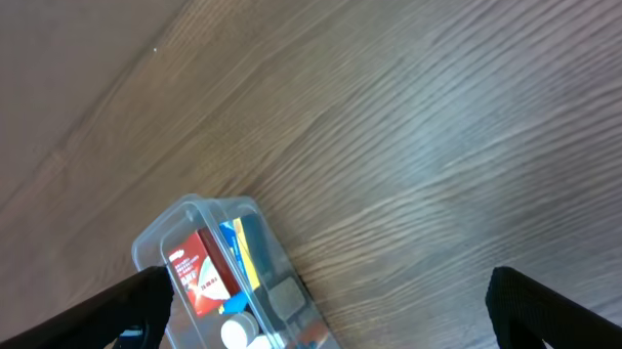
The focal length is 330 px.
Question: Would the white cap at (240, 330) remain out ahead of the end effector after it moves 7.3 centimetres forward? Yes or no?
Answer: Yes

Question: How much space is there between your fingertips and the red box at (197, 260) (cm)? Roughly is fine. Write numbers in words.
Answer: Thirty-four centimetres

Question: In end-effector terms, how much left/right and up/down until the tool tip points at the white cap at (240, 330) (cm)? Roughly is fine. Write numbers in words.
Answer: Eight centimetres left, twenty-one centimetres down

